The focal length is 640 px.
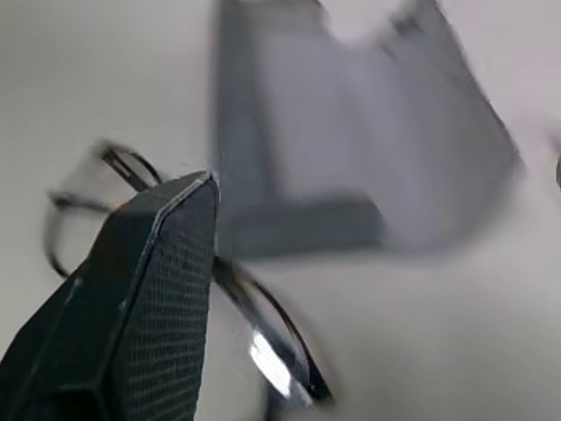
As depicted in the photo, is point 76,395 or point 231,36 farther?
point 231,36

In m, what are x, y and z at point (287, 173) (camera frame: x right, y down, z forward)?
(0.004, -0.016, 0.271)

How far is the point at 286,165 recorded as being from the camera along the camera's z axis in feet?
0.90

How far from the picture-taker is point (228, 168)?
232mm

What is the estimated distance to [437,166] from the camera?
28.0cm

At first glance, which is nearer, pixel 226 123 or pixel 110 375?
pixel 110 375

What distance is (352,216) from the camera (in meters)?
0.22

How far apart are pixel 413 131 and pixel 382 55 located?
65mm

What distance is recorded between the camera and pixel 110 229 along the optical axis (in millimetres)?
79

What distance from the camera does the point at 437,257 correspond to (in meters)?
0.24

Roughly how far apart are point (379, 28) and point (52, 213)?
21.0 centimetres

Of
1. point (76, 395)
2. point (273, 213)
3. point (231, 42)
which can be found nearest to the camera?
point (76, 395)

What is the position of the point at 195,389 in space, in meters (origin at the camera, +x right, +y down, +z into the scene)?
(-0.011, 0.024, 0.090)

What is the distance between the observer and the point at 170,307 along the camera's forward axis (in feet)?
0.26

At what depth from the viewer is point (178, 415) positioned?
8.2 cm

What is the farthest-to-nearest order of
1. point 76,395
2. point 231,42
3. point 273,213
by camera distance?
point 231,42
point 273,213
point 76,395

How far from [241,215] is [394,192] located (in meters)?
0.08

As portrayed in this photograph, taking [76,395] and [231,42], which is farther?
[231,42]

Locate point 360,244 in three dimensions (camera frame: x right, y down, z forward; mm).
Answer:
(30, 12, 236)

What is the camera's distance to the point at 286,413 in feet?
0.65

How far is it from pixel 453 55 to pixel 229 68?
102 millimetres

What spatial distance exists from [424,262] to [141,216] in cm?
17.7
